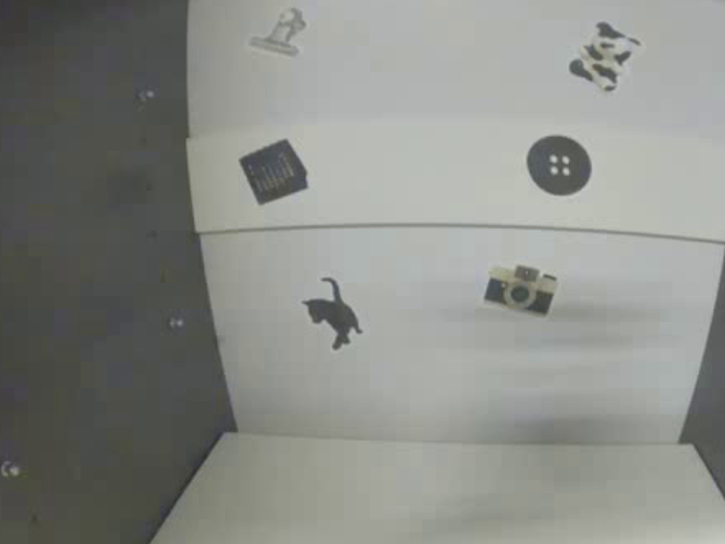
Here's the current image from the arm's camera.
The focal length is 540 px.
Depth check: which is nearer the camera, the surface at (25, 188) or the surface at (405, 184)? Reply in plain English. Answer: I'd say the surface at (25, 188).
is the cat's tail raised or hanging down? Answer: raised up
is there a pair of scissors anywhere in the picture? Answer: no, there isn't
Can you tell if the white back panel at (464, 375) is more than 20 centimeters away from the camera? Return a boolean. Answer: True
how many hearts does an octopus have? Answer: three
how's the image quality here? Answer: it's a bit soft and low-res, with dull, washed-out colours.
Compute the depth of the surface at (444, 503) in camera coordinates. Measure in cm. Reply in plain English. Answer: Close to 28.3 centimeters.
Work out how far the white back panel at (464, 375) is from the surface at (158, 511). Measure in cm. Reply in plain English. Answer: I get 22.6 centimeters.
